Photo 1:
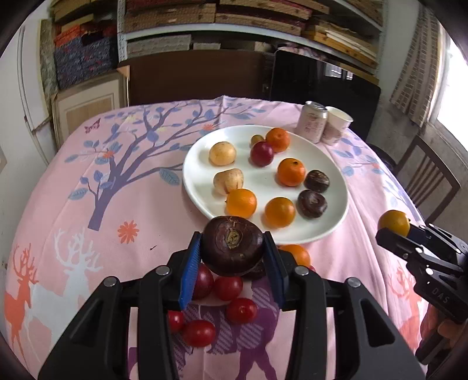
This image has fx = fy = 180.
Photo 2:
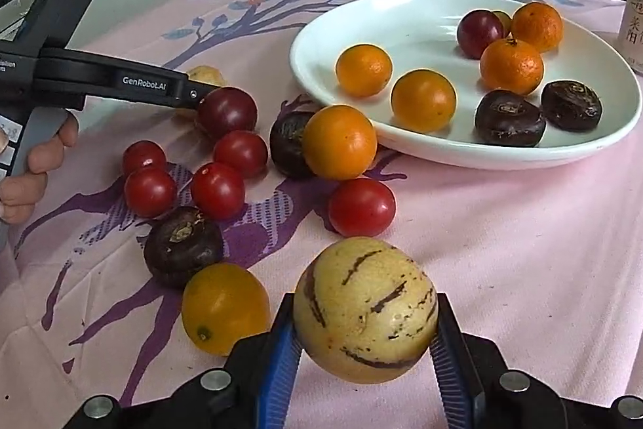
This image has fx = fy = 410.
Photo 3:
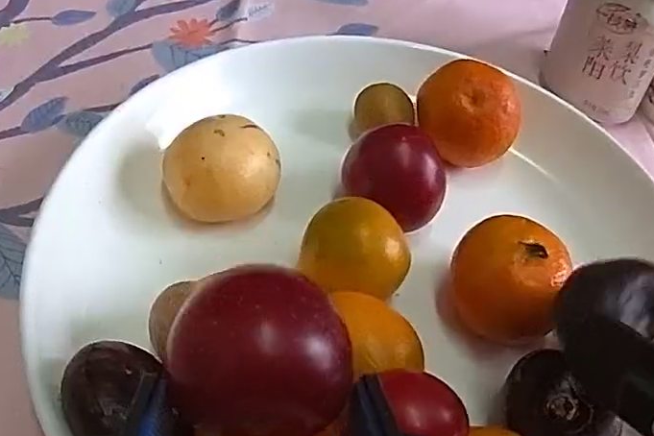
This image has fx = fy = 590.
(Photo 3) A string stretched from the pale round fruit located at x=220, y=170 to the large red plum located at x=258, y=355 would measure 107mm.
